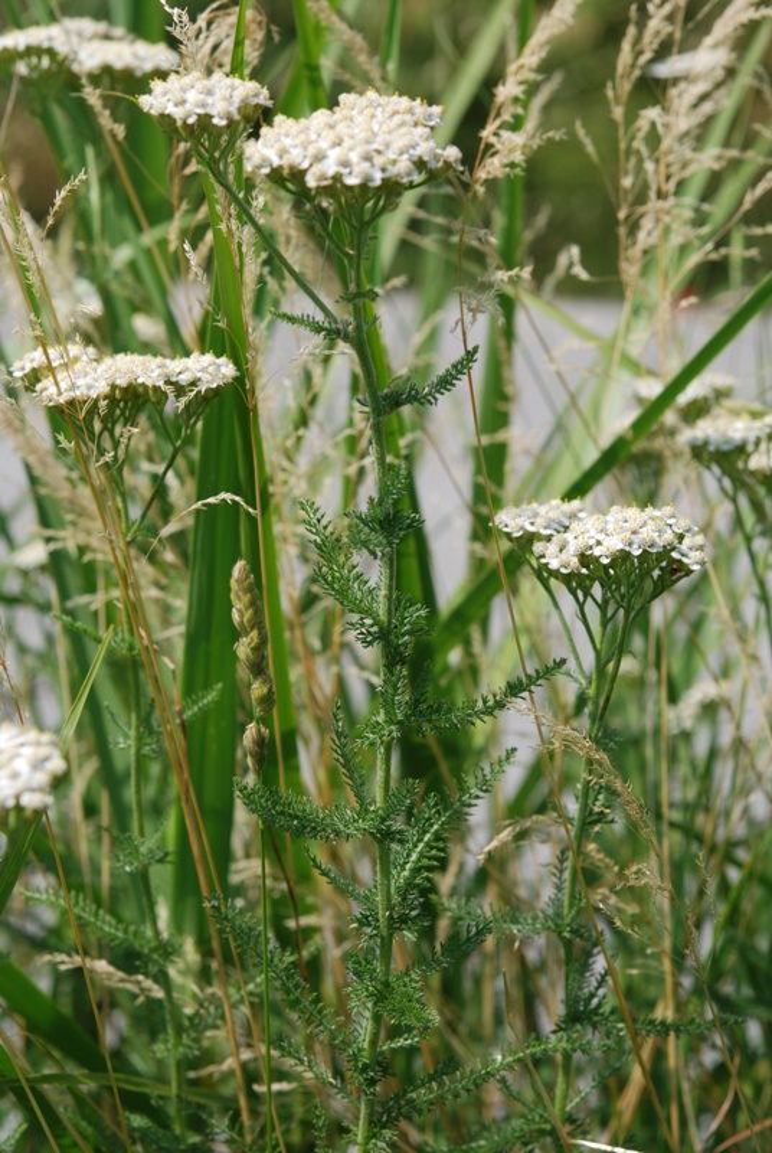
1. The hairy stem at pixel x=147, y=894 — how wide is it in reality? Answer in millimeters.
3 millimetres.
2. how wide would u say the green stem at pixel x=585, y=806 is
Answer in millimeters.
5 millimetres.
3. Report the depth value at the green stem at pixel x=585, y=806. Answer in millimeters.
681 millimetres.
